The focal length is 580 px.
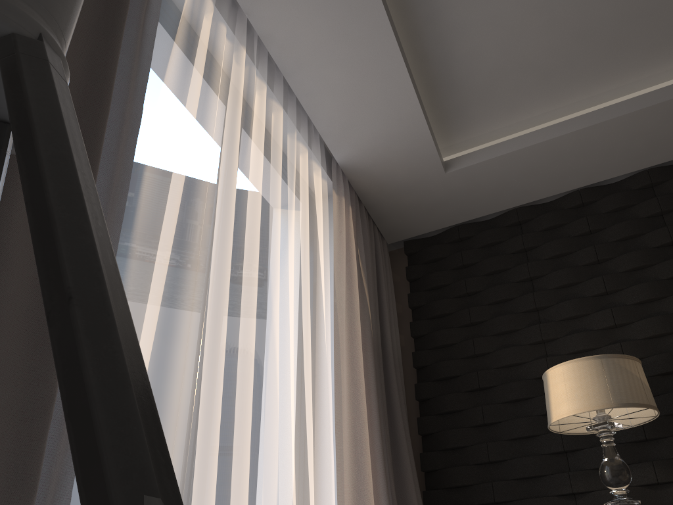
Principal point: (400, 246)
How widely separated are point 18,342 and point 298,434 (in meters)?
1.42

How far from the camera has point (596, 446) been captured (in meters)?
2.92

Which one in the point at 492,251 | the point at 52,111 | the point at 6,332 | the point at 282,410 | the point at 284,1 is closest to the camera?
the point at 52,111

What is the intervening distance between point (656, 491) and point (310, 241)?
2.01m

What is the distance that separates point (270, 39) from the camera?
2.47 m

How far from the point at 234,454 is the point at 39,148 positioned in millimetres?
1568

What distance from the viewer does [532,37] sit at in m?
2.77

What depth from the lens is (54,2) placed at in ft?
1.19

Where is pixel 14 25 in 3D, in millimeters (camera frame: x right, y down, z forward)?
(-215, -124, 323)

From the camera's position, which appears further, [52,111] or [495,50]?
[495,50]

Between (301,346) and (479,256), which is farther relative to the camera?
(479,256)

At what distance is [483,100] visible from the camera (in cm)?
312

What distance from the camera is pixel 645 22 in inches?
108

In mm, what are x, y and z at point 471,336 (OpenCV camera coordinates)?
(430, 543, 3483)

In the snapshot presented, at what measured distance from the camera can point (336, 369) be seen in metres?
2.63

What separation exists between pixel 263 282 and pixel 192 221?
47 centimetres

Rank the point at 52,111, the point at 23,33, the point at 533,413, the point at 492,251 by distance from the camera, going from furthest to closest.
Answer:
1. the point at 492,251
2. the point at 533,413
3. the point at 23,33
4. the point at 52,111

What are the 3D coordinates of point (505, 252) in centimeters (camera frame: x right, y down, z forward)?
(66, 4, 361)

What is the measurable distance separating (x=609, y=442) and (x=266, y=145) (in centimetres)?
189

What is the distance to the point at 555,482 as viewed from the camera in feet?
9.53

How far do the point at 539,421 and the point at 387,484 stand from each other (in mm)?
944

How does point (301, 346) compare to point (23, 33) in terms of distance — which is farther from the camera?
point (301, 346)

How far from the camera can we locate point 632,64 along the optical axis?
296 centimetres
